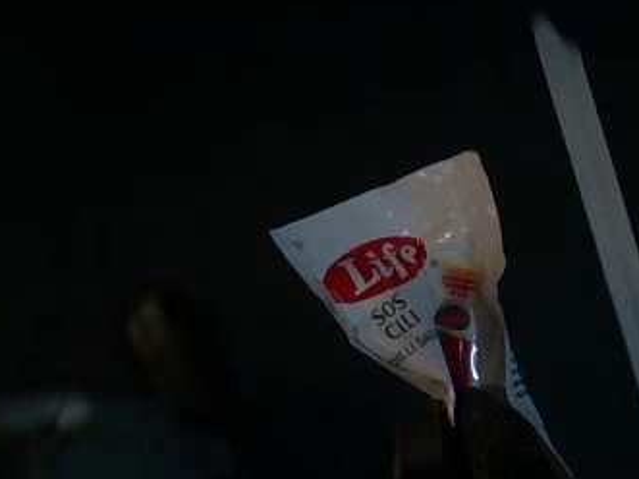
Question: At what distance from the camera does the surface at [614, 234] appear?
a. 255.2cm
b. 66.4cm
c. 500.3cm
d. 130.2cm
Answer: b. 66.4cm

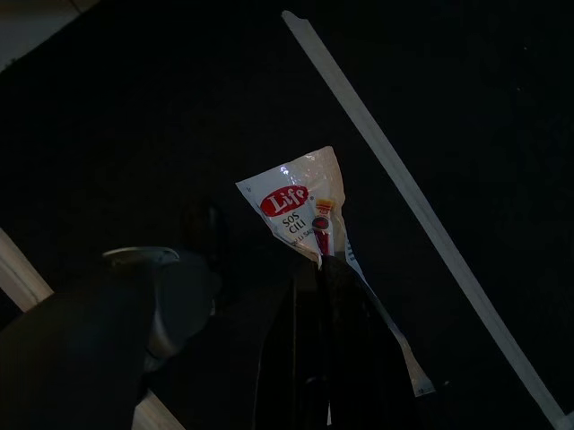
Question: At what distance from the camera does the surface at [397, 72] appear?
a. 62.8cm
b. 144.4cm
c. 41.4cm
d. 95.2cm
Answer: a. 62.8cm

